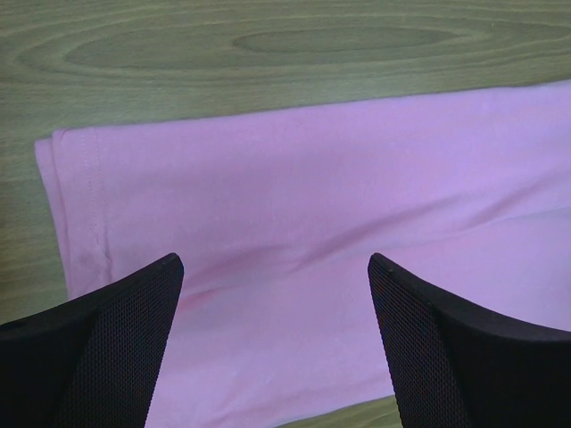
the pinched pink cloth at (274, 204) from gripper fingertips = 8.6 cm
